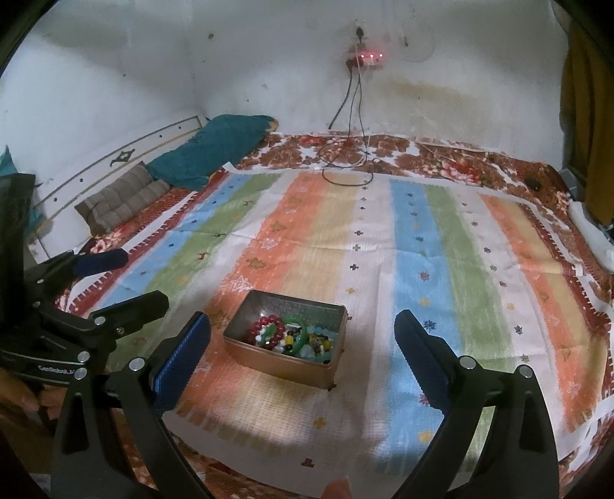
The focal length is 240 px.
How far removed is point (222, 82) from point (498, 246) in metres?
1.44

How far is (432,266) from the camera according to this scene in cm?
41.8

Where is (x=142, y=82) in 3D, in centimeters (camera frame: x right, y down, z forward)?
(-83.0, -85.2, 73.5)

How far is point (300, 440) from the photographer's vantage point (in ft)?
0.67

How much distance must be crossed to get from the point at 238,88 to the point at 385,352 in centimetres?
133.9

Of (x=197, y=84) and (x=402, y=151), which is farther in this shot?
(x=197, y=84)

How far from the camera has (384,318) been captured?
0.34 metres

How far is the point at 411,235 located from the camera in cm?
49.9

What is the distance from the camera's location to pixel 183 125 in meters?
1.04

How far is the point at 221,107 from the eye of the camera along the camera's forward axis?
43.90 inches

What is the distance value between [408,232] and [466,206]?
286mm

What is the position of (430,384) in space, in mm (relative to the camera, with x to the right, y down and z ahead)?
(49, 53, 73)

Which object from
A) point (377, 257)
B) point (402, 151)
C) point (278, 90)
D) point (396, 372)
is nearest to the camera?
point (396, 372)

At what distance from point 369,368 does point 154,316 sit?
0.874 ft

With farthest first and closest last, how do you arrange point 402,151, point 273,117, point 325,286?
point 273,117 → point 402,151 → point 325,286

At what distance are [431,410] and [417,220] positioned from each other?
45.1 cm

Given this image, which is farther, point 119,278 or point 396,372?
point 119,278

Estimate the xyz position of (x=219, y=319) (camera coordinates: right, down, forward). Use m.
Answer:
(-0.140, 0.110, 0.353)

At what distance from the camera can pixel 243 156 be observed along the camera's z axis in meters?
0.98

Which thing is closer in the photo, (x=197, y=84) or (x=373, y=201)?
(x=373, y=201)

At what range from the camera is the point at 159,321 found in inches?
13.76

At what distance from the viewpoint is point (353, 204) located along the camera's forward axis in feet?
2.04

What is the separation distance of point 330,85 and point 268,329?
1068 mm
